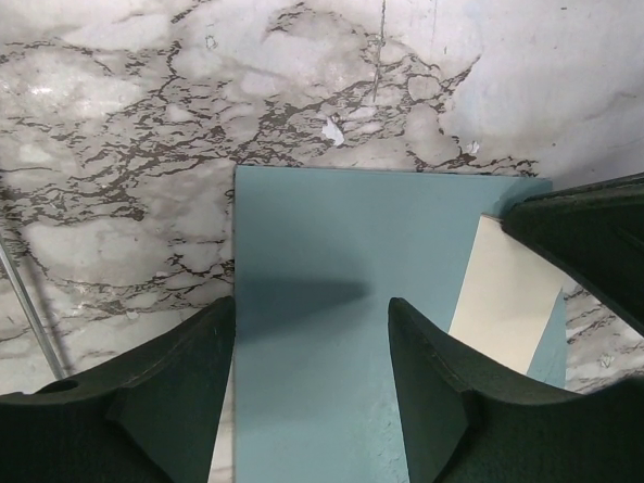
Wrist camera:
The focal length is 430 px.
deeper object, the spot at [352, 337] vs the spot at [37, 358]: the spot at [352, 337]
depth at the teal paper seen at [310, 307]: 162 mm
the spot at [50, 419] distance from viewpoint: 51 mm
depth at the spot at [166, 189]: 136 mm
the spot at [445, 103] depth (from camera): 152 mm
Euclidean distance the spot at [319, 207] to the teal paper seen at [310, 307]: 39 mm
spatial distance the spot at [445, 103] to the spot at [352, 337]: 95 mm
